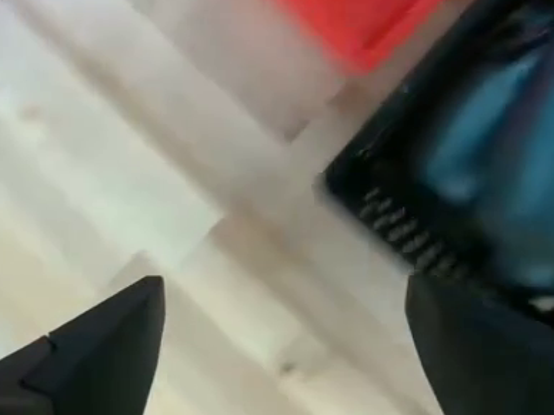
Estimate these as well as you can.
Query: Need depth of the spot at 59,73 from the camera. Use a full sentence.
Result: From the viewpoint of this photo, the spot at 59,73 is 220 millimeters away.
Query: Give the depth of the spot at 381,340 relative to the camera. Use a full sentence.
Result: The z-distance from the camera to the spot at 381,340 is 214 millimeters.
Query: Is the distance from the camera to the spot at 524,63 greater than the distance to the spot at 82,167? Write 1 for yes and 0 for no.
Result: 0
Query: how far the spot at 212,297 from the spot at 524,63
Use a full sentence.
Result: The spot at 524,63 lies at a distance from the spot at 212,297 of about 159 millimeters.
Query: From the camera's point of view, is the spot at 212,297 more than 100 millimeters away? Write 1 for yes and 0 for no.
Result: 1
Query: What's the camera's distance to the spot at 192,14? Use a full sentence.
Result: Along the camera's viewing axis, the spot at 192,14 is 208 millimeters out.
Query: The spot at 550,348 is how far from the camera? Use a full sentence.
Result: The distance between the lens and the spot at 550,348 is 69 millimeters.
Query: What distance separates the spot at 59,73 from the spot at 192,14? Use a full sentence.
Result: The spot at 192,14 lies at a distance from the spot at 59,73 of about 72 millimeters.
